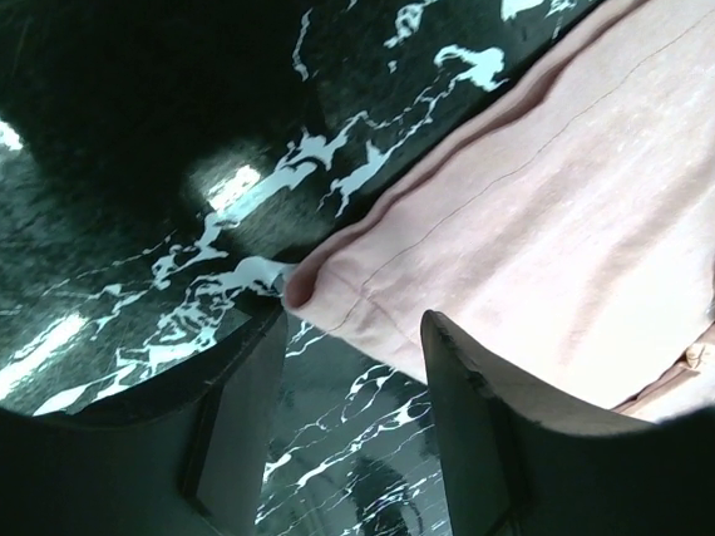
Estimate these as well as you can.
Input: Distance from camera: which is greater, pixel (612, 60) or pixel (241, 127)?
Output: pixel (612, 60)
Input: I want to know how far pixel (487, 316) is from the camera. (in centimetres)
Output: approx. 19.9cm
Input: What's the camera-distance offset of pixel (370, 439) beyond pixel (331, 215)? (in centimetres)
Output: approx. 12.1cm
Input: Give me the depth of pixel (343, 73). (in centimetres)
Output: approx. 10.4cm
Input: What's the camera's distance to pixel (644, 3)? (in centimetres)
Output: approx. 12.2cm
